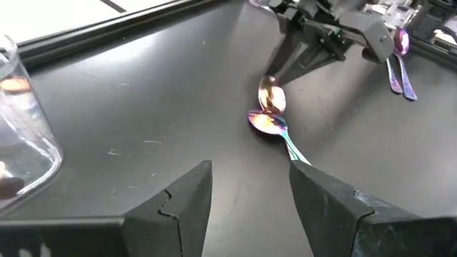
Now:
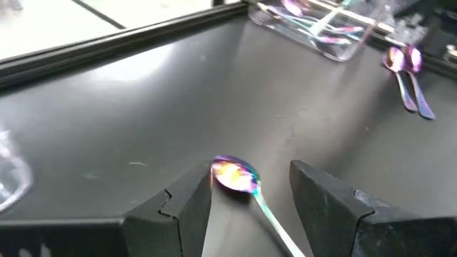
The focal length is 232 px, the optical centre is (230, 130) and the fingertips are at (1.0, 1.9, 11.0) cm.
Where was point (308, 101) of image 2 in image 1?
[303, 82]
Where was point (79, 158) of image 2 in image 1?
[101, 137]
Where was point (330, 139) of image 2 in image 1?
[324, 119]
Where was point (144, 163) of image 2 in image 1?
[159, 141]
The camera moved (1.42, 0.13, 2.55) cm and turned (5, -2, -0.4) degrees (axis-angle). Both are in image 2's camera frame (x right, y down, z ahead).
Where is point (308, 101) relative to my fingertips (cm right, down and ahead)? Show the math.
Same point in image 1: (303, 82)
Lens distortion: small
Without the rotation = (303, 82) rotated by (-5, 2, 0.4) degrees = (311, 103)
Disparity in x = 311 - 308 = 3 px, too small to triangulate
Depth by eye: about 31.5 cm
Right of the camera: about 10.5 cm
Down from the camera: about -4.1 cm
Offset = (right, down, depth) - fingertips = (10.5, -4.1, 31.5) - (1.0, 1.9, 11.0) = (9.5, -6.0, 20.5) cm
Between the fingers? no
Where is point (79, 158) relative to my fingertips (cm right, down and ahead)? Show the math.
Same point in image 1: (101, 137)
Lens distortion: small
Without the rotation = (101, 137) rotated by (-5, 2, 0.4) degrees = (111, 156)
Disparity in x = 111 - 79 = 32 px
Pixels from centre = 111 - 230 = -119 px
Depth = (focal length * move right - pixels from centre * move ahead) / disparity = (232 * 1.42 - (-119) * 2.55) / 32 = (329.44 - (-303.45)) / 32 = 632.89 / 32 = 19.8 cm
Right of the camera: about -13.1 cm
Down from the camera: about 2.4 cm
Offset = (right, down, depth) - fingertips = (-13.1, 2.4, 19.8) - (1.0, 1.9, 11.0) = (-14.1, 0.5, 8.8) cm
Between the fingers? no
